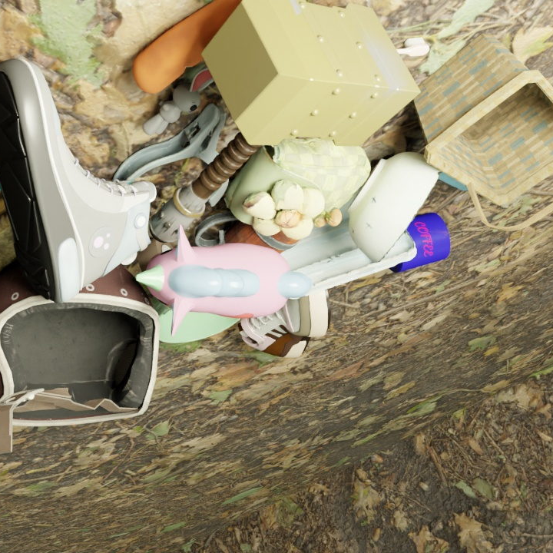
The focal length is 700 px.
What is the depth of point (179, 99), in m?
0.696
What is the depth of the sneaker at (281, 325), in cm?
116.4
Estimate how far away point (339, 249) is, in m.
0.962
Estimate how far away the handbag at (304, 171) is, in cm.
85.1
